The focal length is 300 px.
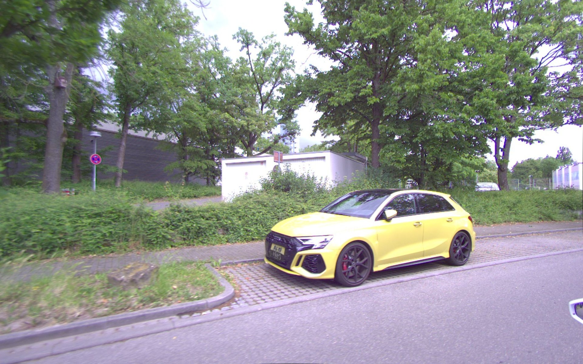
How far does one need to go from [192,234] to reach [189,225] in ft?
0.71

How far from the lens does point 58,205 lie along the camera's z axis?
666 centimetres

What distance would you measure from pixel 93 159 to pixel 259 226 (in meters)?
15.3

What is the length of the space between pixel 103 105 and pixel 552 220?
24.3 meters

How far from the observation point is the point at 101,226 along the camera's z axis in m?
6.42

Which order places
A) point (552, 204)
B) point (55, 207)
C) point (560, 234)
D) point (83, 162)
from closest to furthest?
point (55, 207) < point (560, 234) < point (552, 204) < point (83, 162)

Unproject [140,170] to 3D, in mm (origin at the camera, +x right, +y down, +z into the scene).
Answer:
(-15729, -1373, 30734)

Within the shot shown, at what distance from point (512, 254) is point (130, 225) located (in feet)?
27.3

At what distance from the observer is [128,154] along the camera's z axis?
29.7 meters

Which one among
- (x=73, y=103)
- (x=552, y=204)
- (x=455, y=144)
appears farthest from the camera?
(x=73, y=103)

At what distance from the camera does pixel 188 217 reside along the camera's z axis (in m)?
7.25

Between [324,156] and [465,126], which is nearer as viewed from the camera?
[465,126]

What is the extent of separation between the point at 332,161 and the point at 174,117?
1178 centimetres

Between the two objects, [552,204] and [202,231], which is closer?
[202,231]

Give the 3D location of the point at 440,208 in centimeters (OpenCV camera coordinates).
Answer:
(277, 44, 563)

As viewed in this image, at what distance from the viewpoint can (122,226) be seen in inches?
259

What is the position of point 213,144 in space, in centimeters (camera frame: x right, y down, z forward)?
(-748, -360, 2805)

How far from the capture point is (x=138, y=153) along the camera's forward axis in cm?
3068

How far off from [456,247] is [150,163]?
32.0 meters

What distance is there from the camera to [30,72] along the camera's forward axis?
403cm

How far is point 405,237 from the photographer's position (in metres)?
4.98

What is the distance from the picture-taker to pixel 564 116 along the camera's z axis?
1593cm
